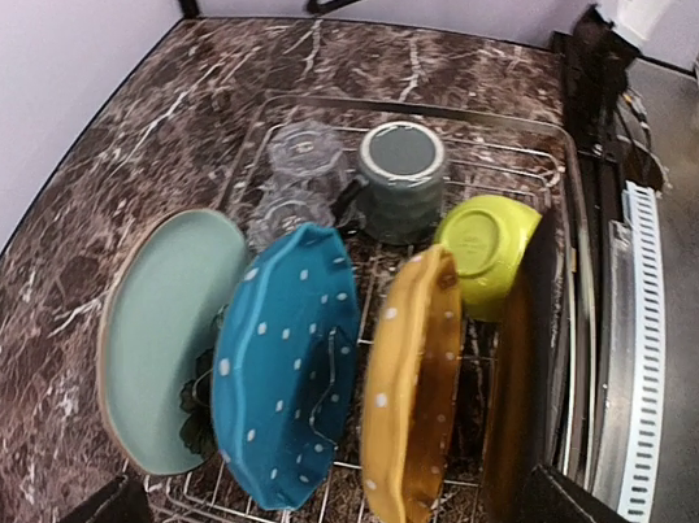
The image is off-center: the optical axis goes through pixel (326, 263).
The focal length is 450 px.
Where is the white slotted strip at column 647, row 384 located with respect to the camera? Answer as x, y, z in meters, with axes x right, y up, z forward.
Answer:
(0.313, -0.118, 0.346)
